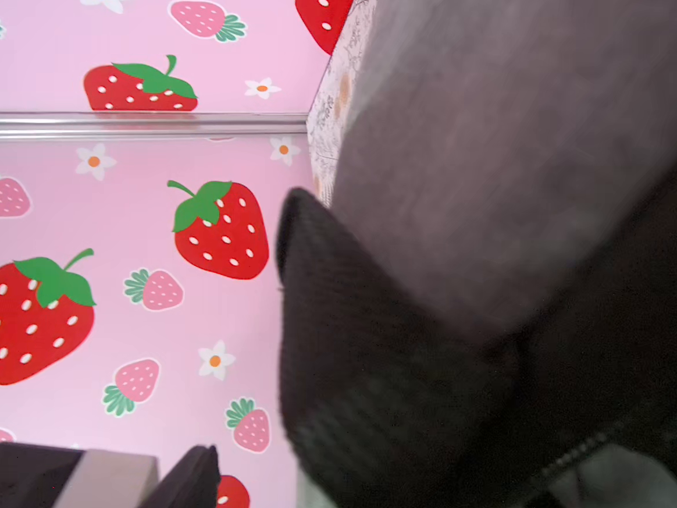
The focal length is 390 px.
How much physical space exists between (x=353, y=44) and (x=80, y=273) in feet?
1.85

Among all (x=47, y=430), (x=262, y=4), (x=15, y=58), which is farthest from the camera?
(x=47, y=430)

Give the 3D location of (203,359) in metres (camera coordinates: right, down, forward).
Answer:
(-0.240, 0.175, 0.705)

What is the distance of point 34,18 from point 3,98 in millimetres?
204

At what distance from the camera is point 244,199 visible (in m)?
0.76

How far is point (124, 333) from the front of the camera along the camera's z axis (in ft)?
2.22

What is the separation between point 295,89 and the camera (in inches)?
27.65

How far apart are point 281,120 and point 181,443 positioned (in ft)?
1.89

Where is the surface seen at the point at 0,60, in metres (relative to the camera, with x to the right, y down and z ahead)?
(-0.459, -0.245, 0.536)

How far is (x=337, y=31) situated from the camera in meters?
0.57

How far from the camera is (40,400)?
0.63 meters

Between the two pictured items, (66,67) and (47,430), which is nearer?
(66,67)

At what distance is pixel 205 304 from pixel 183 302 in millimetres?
38

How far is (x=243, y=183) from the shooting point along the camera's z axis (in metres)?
0.77

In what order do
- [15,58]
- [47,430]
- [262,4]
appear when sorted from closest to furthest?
[262,4]
[15,58]
[47,430]

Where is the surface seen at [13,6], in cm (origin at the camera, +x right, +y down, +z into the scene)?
(-37.8, -26.8, 45.8)

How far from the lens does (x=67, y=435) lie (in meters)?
0.64

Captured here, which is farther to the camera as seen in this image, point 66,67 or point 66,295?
point 66,295

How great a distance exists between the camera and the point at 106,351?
0.67 meters

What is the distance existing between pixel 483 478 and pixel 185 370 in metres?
0.73

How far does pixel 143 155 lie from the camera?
0.72m

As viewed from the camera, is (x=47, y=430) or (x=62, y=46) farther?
(x=47, y=430)

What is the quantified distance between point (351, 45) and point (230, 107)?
1.086ft
